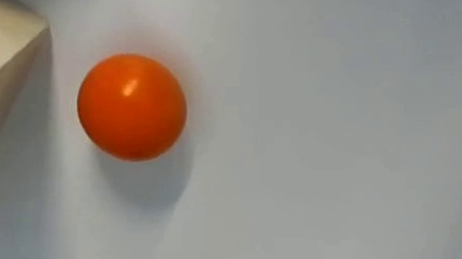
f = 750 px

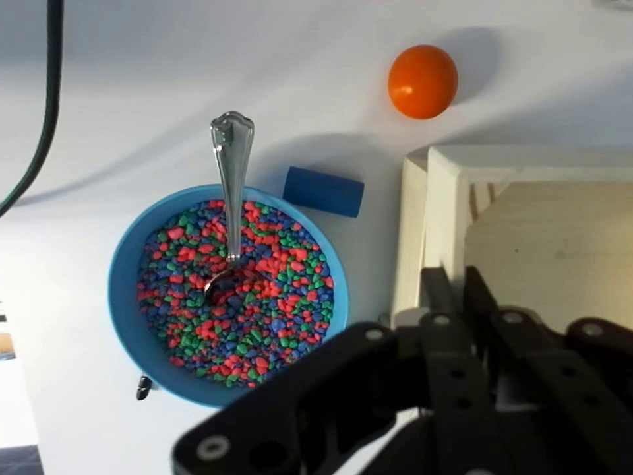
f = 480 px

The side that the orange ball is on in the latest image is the right.
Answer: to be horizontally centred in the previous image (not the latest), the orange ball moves right.
